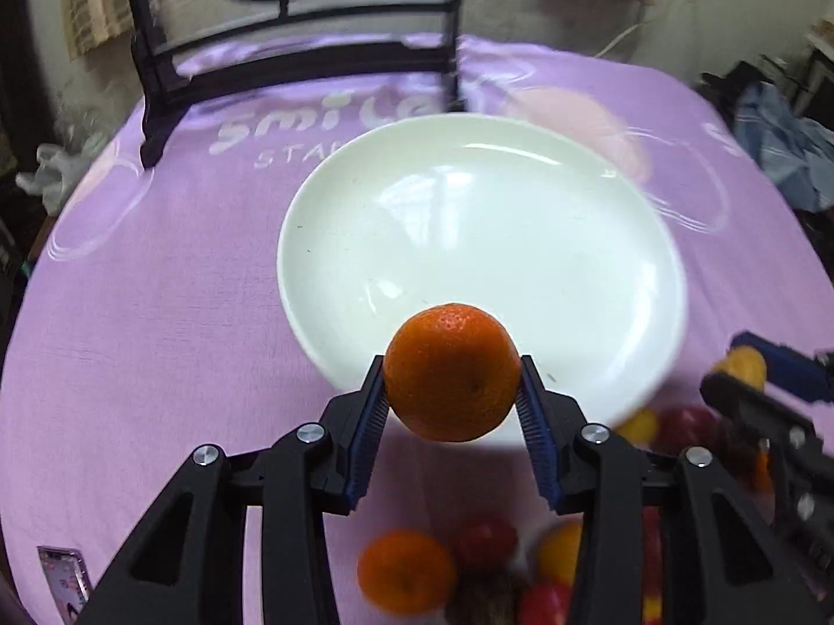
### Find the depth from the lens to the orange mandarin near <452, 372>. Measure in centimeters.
10 centimeters

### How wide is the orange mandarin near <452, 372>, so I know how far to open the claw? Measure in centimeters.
4 centimeters

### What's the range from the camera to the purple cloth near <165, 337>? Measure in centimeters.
18 centimeters

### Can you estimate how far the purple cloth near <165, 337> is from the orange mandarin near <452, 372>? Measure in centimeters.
20 centimeters

